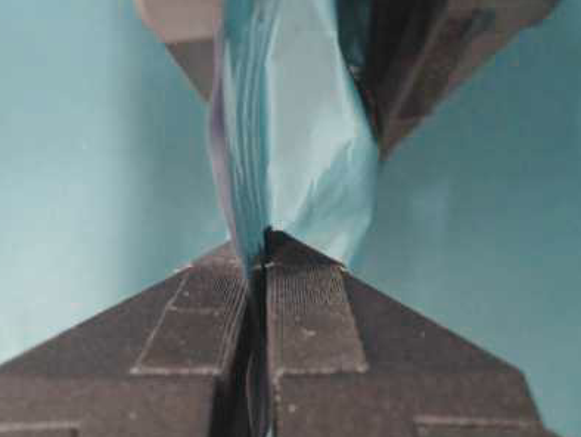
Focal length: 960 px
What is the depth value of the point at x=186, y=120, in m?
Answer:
0.277
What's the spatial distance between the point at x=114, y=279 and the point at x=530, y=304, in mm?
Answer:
128
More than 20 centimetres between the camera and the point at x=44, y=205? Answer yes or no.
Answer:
yes
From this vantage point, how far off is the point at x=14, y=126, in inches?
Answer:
10.9
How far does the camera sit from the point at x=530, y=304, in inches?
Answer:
11.6
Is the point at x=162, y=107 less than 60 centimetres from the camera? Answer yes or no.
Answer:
yes
